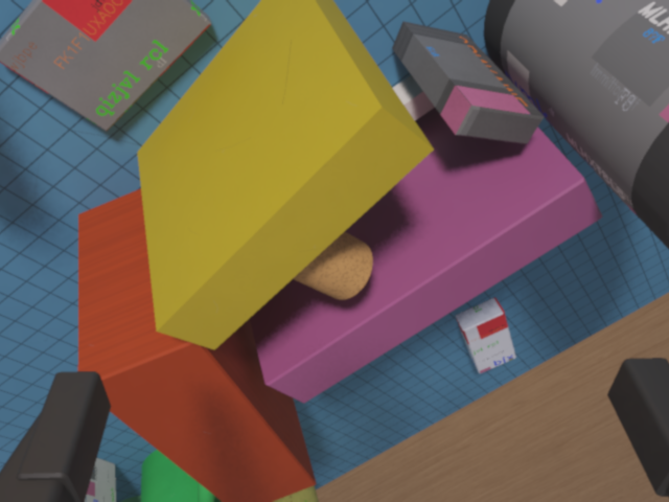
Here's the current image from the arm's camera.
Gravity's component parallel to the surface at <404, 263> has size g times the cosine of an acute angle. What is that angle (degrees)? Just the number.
0
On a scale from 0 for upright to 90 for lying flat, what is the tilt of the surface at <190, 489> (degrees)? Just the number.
4
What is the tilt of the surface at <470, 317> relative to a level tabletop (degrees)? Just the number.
90
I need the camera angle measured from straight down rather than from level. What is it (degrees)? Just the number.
49
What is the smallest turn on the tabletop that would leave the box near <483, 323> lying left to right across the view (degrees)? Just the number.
70
